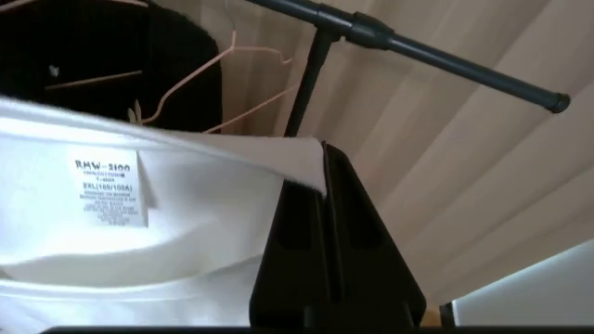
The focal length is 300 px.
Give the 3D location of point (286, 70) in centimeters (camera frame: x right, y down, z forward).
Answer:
(-2.3, -22.4, 69.0)

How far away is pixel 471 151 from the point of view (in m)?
0.78

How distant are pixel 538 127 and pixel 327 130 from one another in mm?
493

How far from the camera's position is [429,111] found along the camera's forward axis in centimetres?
71.8

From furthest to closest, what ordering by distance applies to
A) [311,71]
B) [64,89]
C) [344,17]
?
[64,89] > [311,71] > [344,17]

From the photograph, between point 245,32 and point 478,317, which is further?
point 478,317

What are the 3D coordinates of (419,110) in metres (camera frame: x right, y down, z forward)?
(0.295, -0.138, 0.726)

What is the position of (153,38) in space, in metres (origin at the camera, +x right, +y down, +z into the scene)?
(-0.229, -0.208, 0.481)

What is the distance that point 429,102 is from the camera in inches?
27.68

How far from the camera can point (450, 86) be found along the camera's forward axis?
2.173 feet

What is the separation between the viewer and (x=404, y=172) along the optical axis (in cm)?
87.2

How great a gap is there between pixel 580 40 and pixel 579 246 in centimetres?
71.9

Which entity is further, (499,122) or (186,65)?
(499,122)

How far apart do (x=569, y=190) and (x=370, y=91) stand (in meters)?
0.61

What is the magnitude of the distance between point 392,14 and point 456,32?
0.13 metres

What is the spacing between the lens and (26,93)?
1.395ft

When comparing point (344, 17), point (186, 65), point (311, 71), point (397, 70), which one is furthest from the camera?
point (397, 70)

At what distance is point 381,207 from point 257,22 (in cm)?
67.9

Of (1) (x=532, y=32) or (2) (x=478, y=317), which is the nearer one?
(1) (x=532, y=32)

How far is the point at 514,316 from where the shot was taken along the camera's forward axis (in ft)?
3.56

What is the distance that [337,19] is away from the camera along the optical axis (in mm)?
342

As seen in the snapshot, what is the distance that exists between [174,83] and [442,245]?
1.04 meters

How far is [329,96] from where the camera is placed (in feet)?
2.47
